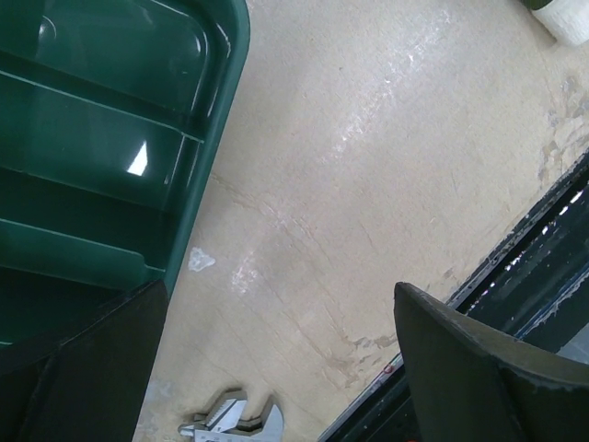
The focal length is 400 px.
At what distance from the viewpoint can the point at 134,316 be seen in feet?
0.390

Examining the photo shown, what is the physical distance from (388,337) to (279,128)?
0.187m

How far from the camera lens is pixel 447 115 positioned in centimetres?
26.3

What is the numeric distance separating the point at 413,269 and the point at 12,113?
27.2 centimetres

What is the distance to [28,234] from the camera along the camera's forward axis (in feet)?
0.764

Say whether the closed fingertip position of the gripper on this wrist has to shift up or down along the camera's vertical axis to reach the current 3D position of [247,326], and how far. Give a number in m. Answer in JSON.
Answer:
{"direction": "down", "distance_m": 0.051}

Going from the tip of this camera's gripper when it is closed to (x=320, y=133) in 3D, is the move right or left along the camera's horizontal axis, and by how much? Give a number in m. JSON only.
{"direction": "right", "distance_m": 0.022}

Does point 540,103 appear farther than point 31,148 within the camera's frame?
Yes

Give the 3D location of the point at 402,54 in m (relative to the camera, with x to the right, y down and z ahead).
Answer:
(0.067, -0.102, 0.243)

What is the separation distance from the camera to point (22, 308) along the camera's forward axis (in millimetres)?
209

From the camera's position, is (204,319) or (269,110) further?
(204,319)

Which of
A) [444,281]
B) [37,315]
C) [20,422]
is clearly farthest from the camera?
[444,281]

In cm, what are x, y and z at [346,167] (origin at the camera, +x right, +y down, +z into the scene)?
(3.4, -3.5, 26.0)

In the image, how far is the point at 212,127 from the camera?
154mm

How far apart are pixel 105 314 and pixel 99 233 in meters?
0.091

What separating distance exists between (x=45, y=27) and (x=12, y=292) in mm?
141

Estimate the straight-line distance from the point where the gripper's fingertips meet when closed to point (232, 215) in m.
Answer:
0.117

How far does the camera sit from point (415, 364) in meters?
0.119

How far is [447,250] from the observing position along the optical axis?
300 mm

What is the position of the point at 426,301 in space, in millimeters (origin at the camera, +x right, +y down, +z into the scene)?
(39, 24, 116)

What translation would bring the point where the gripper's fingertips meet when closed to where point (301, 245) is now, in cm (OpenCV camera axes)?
(1.0, -0.8, 12.5)

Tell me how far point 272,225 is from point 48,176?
5.27 inches

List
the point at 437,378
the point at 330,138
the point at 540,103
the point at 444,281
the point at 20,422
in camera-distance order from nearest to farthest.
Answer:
1. the point at 20,422
2. the point at 437,378
3. the point at 330,138
4. the point at 540,103
5. the point at 444,281

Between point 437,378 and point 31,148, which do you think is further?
point 31,148

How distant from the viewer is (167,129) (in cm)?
22.8

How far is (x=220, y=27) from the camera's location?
18.3cm

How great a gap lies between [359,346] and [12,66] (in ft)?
0.913
